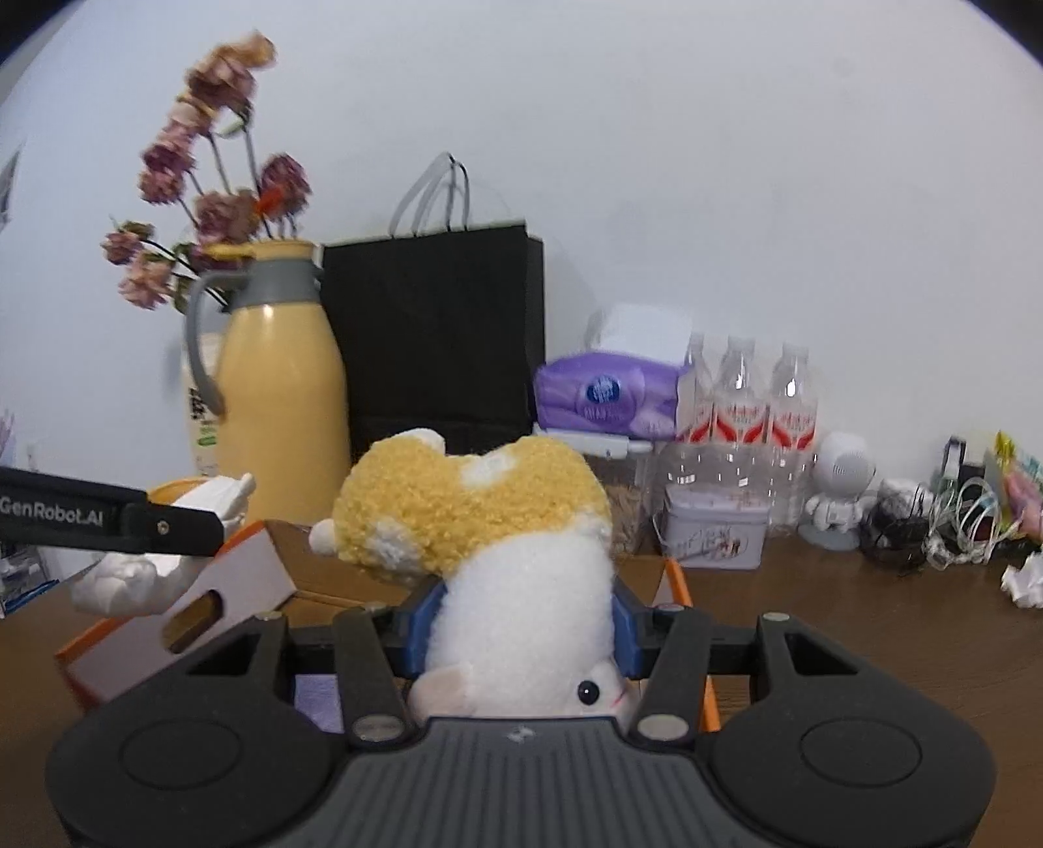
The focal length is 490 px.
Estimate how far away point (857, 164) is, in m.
0.404
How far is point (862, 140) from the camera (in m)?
0.391
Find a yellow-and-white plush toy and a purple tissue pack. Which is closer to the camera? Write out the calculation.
Yellow-and-white plush toy: at (515, 525), depth ≈ 13.2 cm
Purple tissue pack: at (595, 390), depth ≈ 42.3 cm
Comparison: 13.2 < 42.3
Closer to the camera: yellow-and-white plush toy
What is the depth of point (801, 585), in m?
0.405
